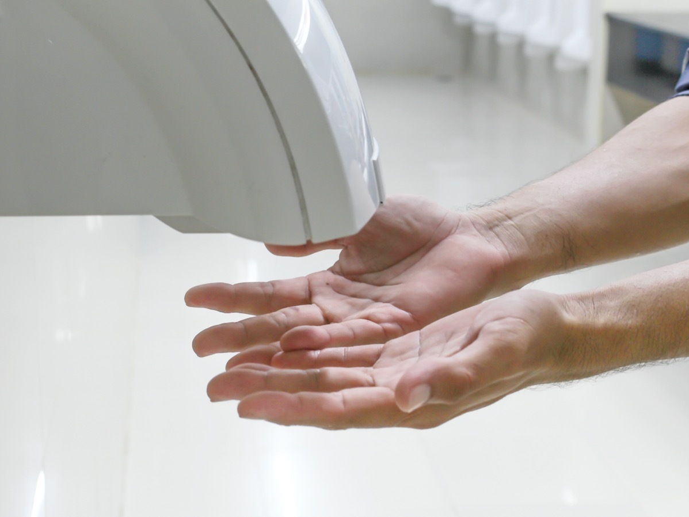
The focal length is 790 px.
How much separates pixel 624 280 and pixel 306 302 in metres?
0.30

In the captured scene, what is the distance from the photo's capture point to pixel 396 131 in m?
3.07

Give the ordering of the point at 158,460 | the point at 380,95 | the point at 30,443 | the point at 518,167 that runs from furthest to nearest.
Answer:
the point at 380,95
the point at 518,167
the point at 158,460
the point at 30,443

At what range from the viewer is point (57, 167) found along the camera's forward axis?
0.34 m

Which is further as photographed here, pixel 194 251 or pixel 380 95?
pixel 380 95

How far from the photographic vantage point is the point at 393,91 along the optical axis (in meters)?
3.75

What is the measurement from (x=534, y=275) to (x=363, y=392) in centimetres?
44

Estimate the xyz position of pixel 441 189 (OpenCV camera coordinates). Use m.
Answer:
(0.29, -0.21, 2.40)

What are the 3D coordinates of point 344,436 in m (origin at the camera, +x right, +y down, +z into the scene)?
(0.00, 0.29, 1.30)

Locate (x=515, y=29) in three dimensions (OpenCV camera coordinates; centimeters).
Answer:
(70, -94, 325)

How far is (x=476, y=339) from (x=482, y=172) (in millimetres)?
2098

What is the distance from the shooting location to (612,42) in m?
2.36

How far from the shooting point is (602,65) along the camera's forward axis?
2.41 meters

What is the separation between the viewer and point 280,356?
23.9 inches

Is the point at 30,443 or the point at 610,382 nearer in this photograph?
the point at 30,443

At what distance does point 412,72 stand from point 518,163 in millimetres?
1695

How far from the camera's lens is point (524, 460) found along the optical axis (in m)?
1.23

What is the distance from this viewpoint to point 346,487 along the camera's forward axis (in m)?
1.18

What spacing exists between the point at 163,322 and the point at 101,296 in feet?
1.50

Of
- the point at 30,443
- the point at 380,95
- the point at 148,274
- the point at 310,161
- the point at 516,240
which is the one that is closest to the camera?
the point at 310,161

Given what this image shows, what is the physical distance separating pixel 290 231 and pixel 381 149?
2413 millimetres

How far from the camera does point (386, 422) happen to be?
0.51 metres
